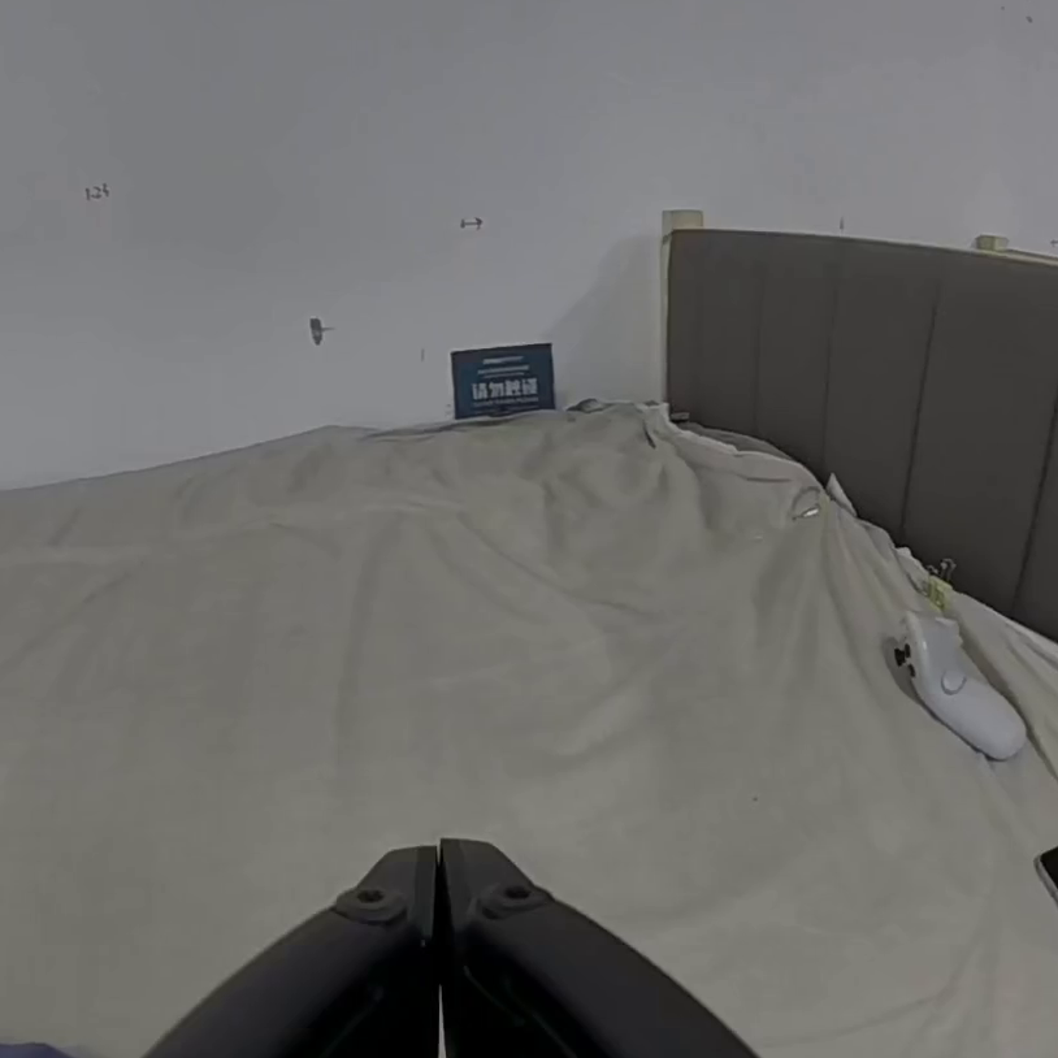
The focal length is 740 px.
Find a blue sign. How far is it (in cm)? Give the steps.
Pixel: (490, 380)
Edges: (452, 385), (553, 376)
Apparent span = sqrt((553 - 452)**2 + (385 - 376)**2) = 101 px
True span ~ 17.7 cm
Depth = focal length * true span / apparent span = 740 * 17.7 / 101 = 129.7 cm
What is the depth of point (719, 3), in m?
1.038
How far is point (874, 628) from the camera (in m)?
0.522
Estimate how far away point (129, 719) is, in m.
0.512
